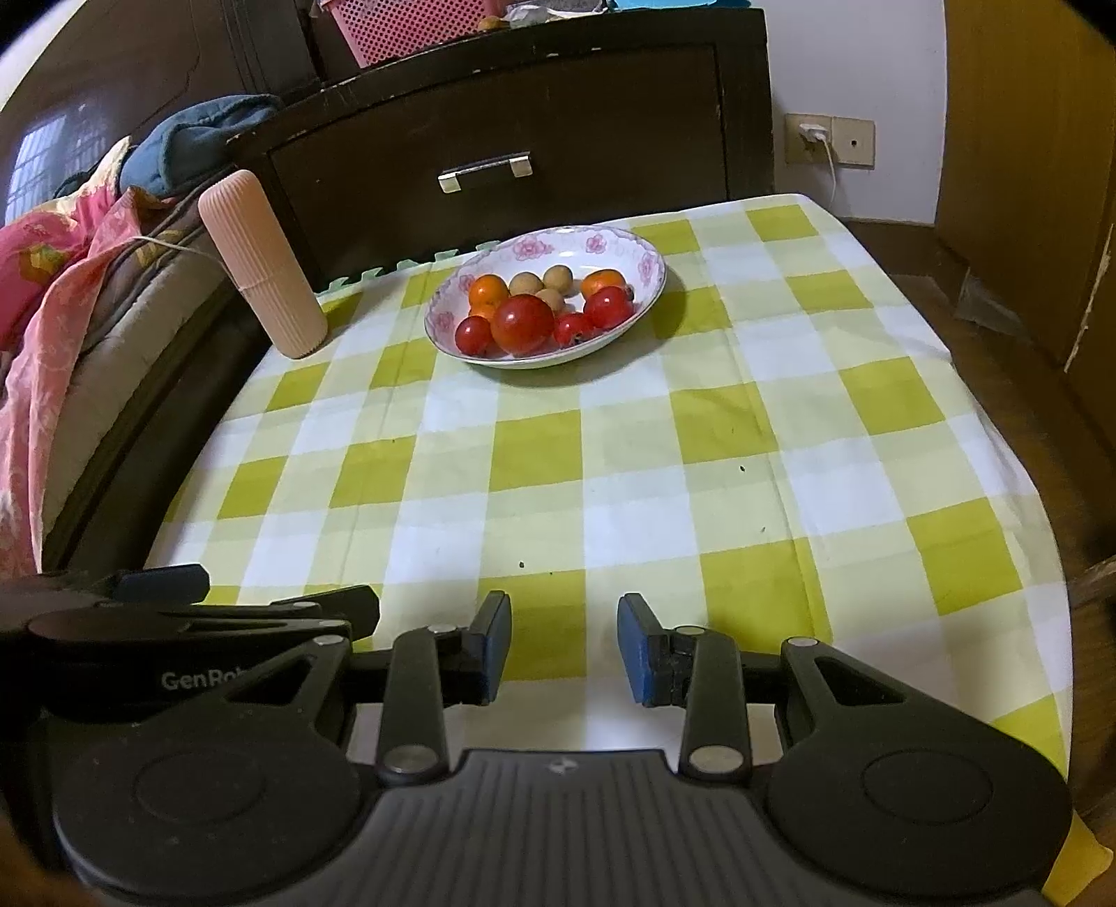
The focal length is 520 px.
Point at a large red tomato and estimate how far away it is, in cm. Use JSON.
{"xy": [524, 319], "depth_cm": 32.7}
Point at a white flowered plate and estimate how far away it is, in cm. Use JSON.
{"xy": [586, 250], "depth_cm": 40.4}
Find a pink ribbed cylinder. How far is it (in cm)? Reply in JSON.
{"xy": [234, 209], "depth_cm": 30.9}
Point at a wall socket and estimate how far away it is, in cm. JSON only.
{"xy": [854, 137], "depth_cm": 63.4}
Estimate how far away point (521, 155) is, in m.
0.409
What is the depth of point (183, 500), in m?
0.348
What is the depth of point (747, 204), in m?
0.422
